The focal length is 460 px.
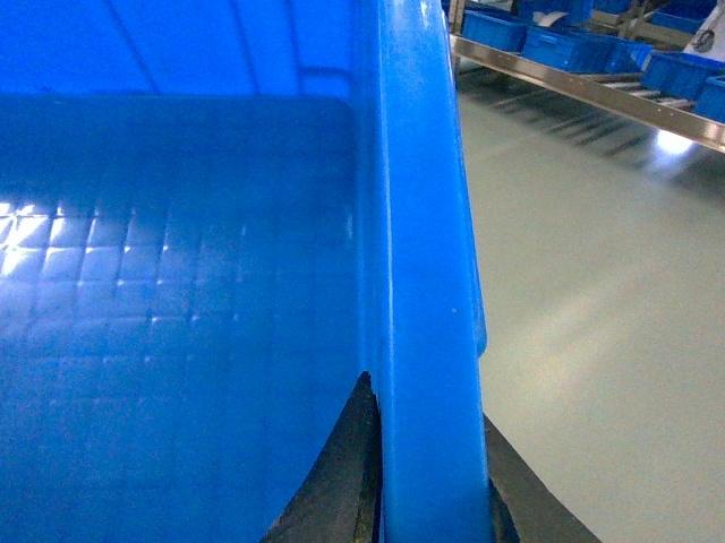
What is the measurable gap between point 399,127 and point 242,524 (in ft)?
0.629

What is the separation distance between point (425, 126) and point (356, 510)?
68 millimetres

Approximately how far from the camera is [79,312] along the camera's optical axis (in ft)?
0.793

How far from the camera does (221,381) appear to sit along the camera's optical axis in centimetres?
22.1

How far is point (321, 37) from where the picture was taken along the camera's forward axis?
0.827ft

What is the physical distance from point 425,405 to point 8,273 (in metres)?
0.276

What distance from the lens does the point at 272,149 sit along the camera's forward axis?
0.268 m

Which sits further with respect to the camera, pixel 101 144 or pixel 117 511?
pixel 101 144

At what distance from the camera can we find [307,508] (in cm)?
6.3

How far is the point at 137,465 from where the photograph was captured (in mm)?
206

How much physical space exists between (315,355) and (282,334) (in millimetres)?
20

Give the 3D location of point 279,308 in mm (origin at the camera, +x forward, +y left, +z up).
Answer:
(237, 48, -15)

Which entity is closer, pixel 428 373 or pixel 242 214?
pixel 428 373

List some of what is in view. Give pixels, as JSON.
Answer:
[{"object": "metal shelf rail", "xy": [590, 96]}, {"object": "floor", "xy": [602, 293]}]

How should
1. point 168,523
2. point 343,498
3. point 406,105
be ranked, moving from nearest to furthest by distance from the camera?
point 343,498
point 406,105
point 168,523

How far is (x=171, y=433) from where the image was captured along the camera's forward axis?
0.693 feet

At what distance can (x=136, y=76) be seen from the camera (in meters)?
0.272

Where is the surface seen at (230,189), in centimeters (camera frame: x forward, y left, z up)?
(25.9, 8.0, 5.2)
